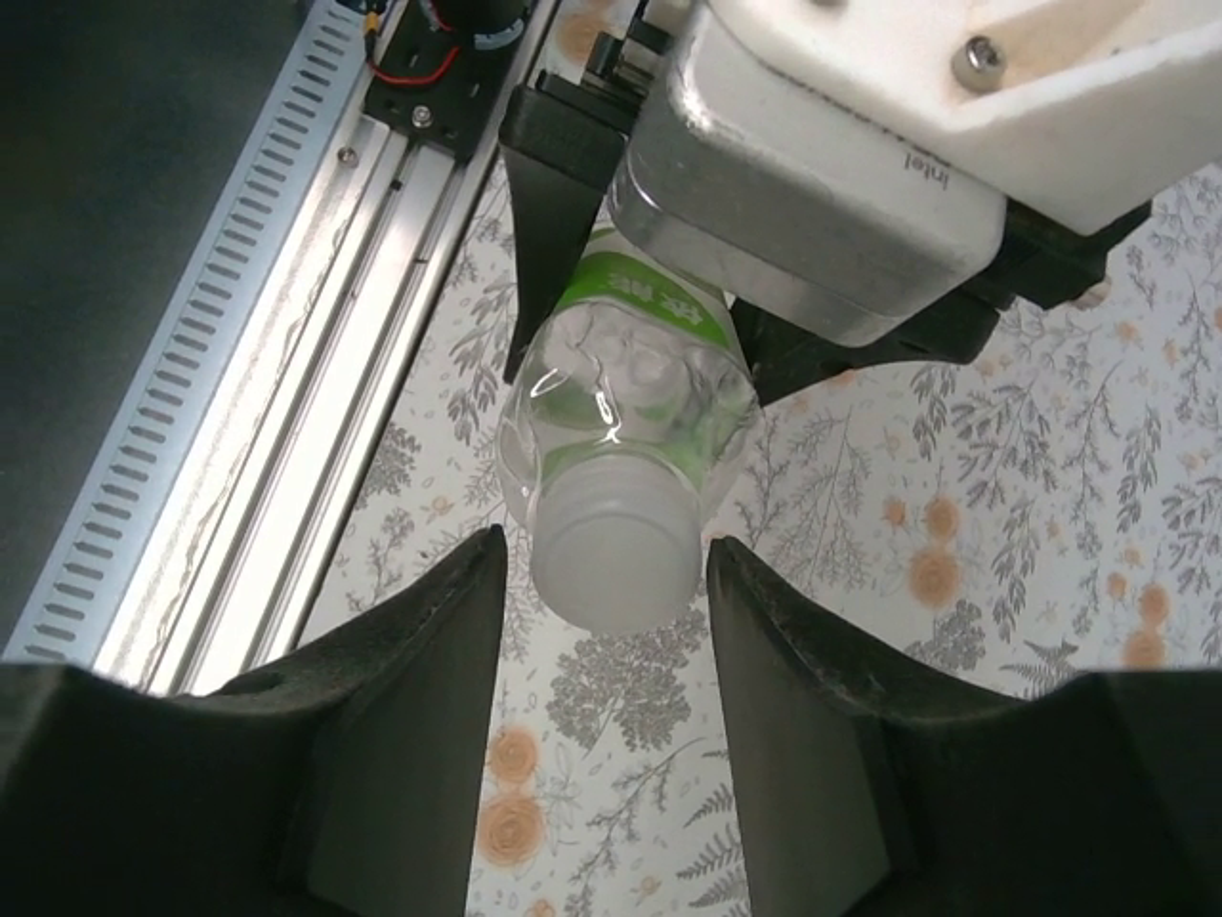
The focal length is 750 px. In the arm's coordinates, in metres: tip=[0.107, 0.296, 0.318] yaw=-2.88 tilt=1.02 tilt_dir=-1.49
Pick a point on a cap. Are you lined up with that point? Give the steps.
Cap: at (611, 545)
Going straight down, the gripper lands at: (606, 552)
Gap right in the picture ≈ -0.004 m
Gap up in the picture ≈ 0.001 m
Picture right, in the arm's axes = (cos(yaw), sin(yaw)) = (cos(-2.88), sin(-2.88)) = (-0.966, -0.259)
Picture up, in the arm's axes = (-sin(yaw), cos(yaw)) = (0.259, -0.966)
Move = gap right × picture right + gap up × picture up = -0.004 × (-0.966, -0.259) + 0.001 × (0.259, -0.966) = (0.004, 0.000) m
Target = tip + move = (0.107, 0.296) + (0.004, 0.000) = (0.111, 0.296) m
Length of the move = √(0.004² + 0.000²) = 0.004 m
Lined up (within 0.02 m)? 0.004 < 0.02, so yes
